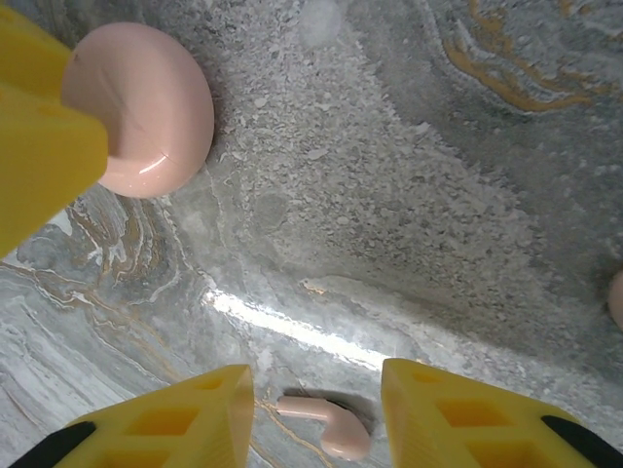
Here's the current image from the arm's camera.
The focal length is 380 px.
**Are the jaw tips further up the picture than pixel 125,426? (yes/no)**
yes

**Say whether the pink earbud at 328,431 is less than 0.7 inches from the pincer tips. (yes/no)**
no

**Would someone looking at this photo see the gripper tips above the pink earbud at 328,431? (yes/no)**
yes

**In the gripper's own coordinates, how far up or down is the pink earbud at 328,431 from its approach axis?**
1.4 inches down

